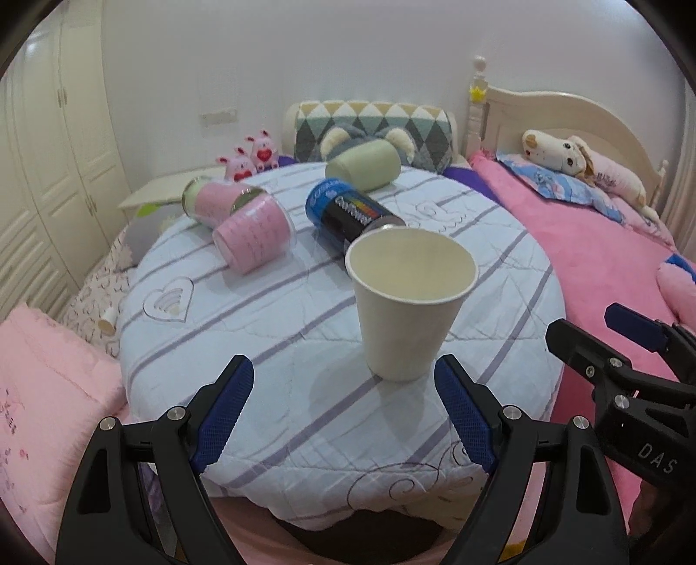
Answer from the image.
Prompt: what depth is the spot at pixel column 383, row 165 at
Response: 37.7 centimetres

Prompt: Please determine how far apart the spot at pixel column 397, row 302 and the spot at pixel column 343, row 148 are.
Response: 93.3 centimetres

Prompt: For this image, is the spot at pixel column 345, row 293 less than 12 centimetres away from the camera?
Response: No

